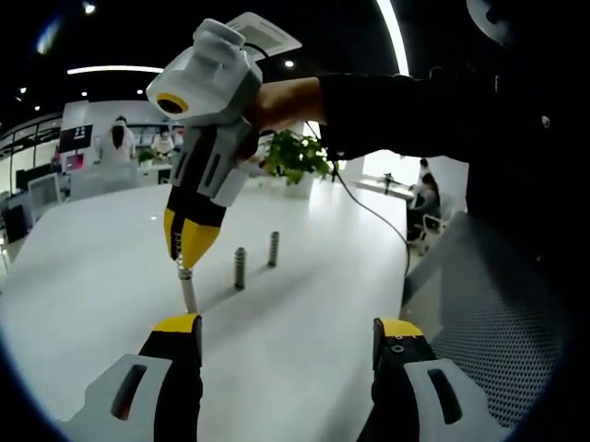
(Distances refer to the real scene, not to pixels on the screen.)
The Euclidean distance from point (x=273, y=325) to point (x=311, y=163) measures 29.8 inches.
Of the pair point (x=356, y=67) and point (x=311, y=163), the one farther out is point (x=356, y=67).
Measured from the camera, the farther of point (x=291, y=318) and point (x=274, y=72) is point (x=274, y=72).
